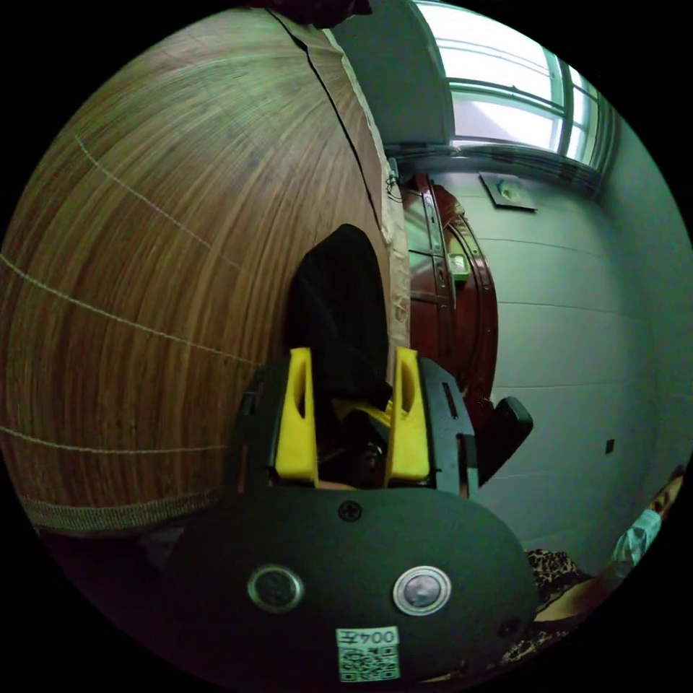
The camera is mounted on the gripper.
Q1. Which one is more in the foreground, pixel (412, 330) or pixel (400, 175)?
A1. The nearer one is pixel (412, 330).

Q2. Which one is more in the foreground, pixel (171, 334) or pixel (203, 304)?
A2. The nearer one is pixel (171, 334).

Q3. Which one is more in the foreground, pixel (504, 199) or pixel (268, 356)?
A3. The nearer one is pixel (268, 356).

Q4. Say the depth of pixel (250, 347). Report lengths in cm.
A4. That's 16.3 centimetres.

